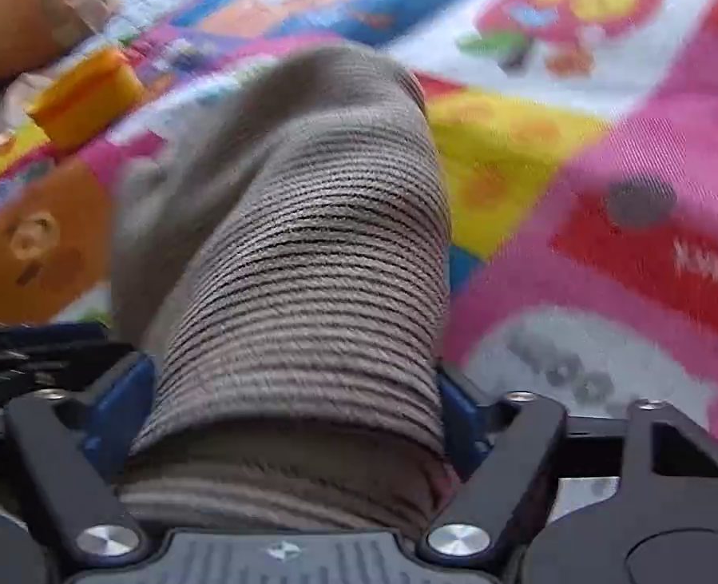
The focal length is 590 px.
point (176, 56) camera distance = 63 cm.
farther from camera (point (678, 454) vs point (61, 49)) = Point (61, 49).
farther item, point (65, 516) vs point (163, 63) = Point (163, 63).
point (640, 310)/point (702, 510) closer to camera = Point (702, 510).
straight-line distance point (702, 510) to point (640, 310) = 15 cm.
distance between point (163, 63) and point (678, 454) = 68 cm.
